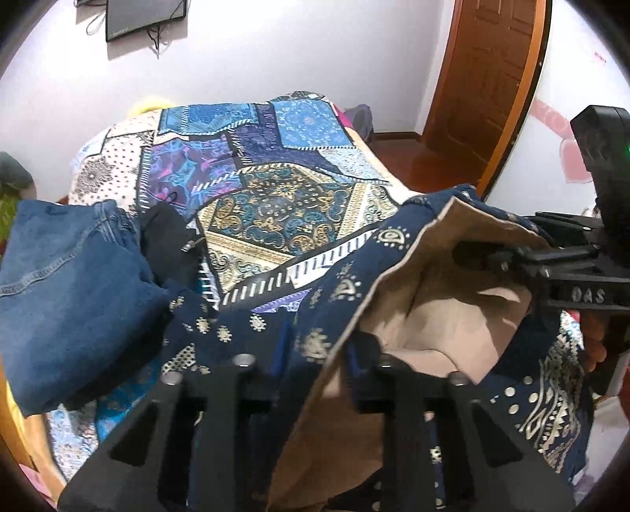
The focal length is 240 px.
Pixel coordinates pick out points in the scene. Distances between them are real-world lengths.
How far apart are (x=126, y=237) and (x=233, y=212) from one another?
0.13 metres

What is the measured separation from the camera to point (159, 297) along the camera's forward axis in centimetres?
15.3

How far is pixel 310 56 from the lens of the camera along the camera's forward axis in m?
1.06

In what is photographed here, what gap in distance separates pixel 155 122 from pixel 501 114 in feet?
6.56

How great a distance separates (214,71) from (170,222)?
1127 mm

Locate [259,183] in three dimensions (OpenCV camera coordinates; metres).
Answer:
(-0.072, -0.092, 0.295)

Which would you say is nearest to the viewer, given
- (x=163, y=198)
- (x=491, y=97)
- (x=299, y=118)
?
(x=163, y=198)

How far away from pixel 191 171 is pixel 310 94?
20.10 inches

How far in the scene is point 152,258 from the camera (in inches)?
8.84

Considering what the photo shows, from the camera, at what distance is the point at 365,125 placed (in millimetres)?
1283

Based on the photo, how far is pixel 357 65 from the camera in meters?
1.22

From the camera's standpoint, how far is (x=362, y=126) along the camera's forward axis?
4.208ft

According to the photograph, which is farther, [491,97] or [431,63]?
[431,63]

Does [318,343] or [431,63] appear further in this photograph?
[431,63]

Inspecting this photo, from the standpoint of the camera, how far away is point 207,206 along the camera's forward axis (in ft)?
0.92

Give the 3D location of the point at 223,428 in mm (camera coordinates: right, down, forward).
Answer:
(-24, 45, 47)

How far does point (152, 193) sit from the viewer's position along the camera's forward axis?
0.32m
